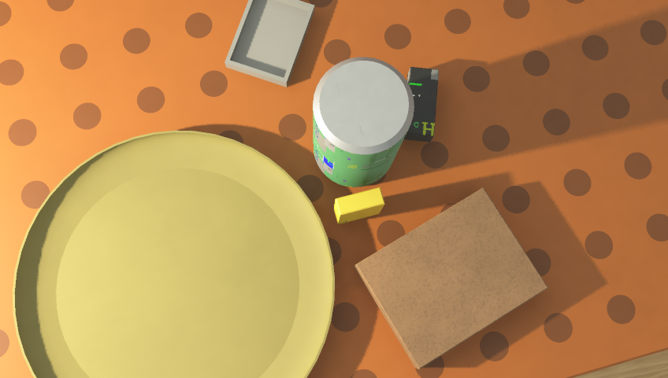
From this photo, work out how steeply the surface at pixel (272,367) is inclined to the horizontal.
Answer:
approximately 12 deg
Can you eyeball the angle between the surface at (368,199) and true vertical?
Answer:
approximately 90 deg
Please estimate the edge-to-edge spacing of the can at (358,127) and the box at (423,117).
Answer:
approximately 0.3 in
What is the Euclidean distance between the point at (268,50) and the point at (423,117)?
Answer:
approximately 5.5 in
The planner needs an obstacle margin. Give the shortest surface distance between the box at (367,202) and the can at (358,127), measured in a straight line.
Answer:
approximately 0.4 in
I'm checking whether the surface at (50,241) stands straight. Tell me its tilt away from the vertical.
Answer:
approximately 72 deg
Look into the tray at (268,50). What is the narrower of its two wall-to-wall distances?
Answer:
approximately 1.8 in
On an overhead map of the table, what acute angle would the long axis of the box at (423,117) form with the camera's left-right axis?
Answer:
approximately 84 deg
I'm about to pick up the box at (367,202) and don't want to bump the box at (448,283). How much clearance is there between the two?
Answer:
approximately 1.0 in
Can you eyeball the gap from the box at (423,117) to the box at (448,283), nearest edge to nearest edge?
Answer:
approximately 2.1 in
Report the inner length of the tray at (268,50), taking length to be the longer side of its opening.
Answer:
approximately 2.5 in
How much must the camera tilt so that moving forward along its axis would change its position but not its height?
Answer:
approximately 79 deg
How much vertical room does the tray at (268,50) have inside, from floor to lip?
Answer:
approximately 0.3 in
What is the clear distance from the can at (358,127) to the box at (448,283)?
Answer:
approximately 1.9 in
